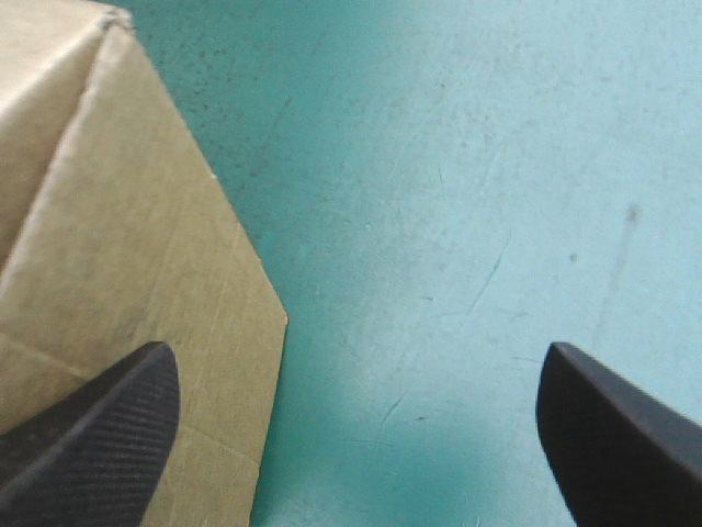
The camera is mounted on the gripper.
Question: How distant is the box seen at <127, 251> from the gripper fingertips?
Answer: Roughly 57 mm.

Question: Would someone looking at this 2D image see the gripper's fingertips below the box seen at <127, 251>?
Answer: Yes.

